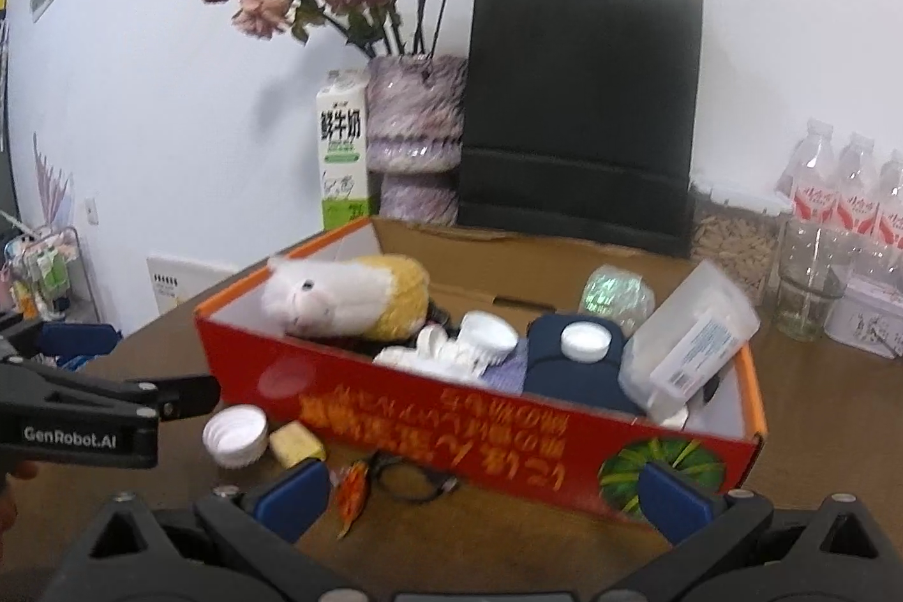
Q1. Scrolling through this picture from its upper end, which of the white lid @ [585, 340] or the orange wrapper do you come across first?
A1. the white lid

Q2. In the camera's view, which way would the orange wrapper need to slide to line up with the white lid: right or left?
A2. right

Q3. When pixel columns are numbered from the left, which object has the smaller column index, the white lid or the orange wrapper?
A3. the orange wrapper

